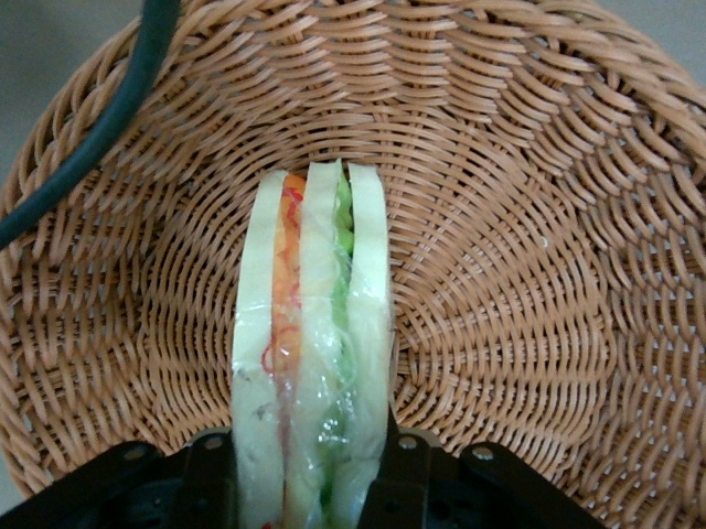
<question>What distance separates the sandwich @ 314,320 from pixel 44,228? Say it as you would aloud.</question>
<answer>eleven centimetres</answer>
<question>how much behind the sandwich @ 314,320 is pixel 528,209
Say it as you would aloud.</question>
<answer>five centimetres</answer>
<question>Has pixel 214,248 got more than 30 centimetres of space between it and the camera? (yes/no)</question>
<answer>no</answer>
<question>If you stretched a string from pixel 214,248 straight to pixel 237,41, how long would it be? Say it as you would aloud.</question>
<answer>nine centimetres</answer>
